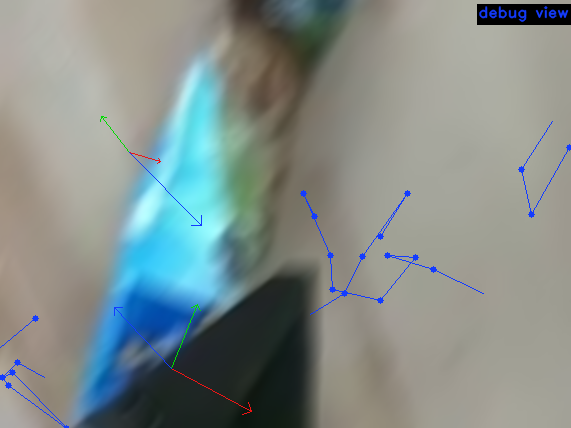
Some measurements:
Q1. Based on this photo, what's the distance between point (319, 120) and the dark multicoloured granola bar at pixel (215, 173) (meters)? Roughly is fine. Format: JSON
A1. {"answer_m": 0.03}

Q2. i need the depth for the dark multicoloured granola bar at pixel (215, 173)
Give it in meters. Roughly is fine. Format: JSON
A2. {"answer_m": 0.22}

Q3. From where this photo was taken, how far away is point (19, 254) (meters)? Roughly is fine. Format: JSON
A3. {"answer_m": 0.24}

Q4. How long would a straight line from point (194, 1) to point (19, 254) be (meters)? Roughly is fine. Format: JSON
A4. {"answer_m": 0.07}

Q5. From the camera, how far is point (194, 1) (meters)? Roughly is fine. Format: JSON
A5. {"answer_m": 0.23}

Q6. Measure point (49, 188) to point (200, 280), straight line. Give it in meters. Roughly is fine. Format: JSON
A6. {"answer_m": 0.04}

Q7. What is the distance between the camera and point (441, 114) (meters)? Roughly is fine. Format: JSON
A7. {"answer_m": 0.25}

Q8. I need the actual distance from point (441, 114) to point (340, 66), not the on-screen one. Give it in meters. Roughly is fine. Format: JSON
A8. {"answer_m": 0.03}

